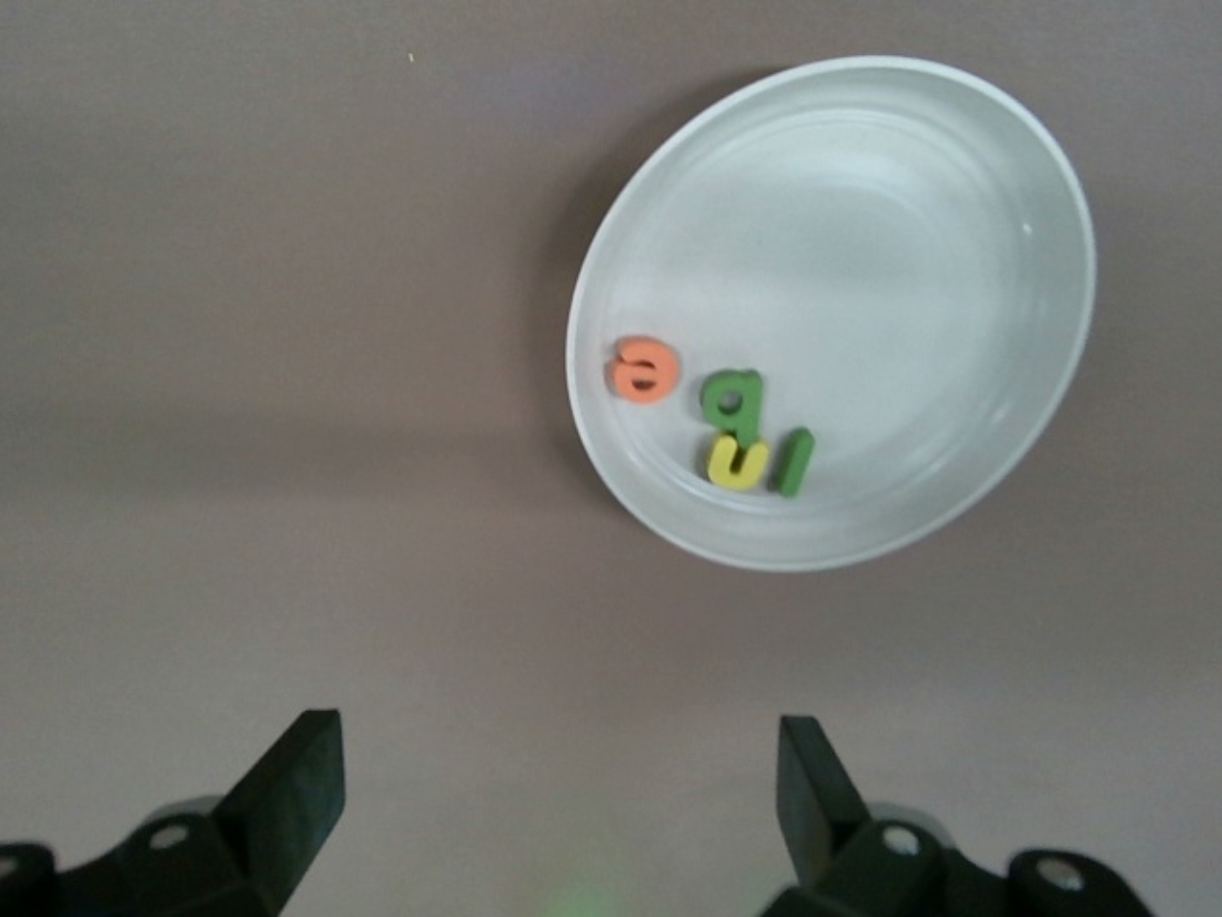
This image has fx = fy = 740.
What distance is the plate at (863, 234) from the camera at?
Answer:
Roughly 10.9 in from the viewpoint.
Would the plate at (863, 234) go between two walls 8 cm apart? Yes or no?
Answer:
no
